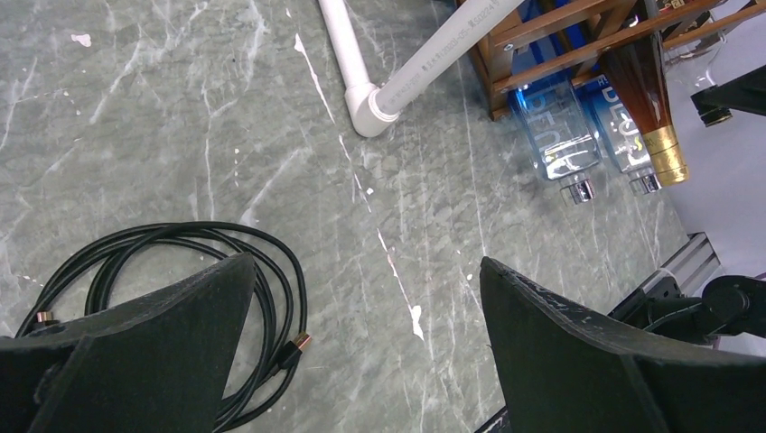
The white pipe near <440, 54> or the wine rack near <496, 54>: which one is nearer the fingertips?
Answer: white pipe
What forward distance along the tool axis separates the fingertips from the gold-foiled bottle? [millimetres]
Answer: 316
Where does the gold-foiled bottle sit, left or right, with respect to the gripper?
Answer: right
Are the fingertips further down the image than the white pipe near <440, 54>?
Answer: yes
